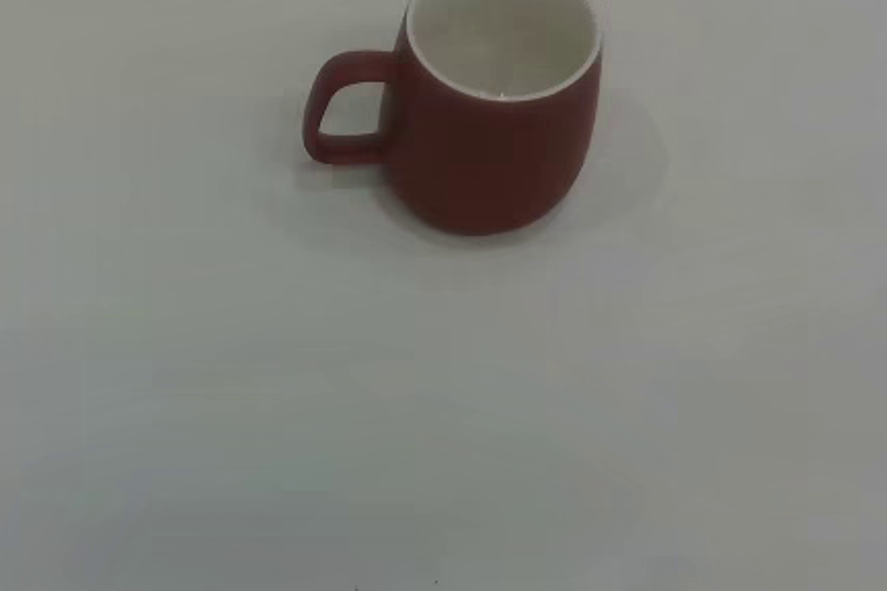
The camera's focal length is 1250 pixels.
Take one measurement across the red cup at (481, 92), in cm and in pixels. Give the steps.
True size: about 9.5 cm
Opposite edges: (395, 42), (587, 153)
Apparent size = sqrt((587 - 395)^2 + (153 - 42)^2) = 222 px
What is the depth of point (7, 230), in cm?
55.5
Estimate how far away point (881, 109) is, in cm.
59.1
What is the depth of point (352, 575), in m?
0.49
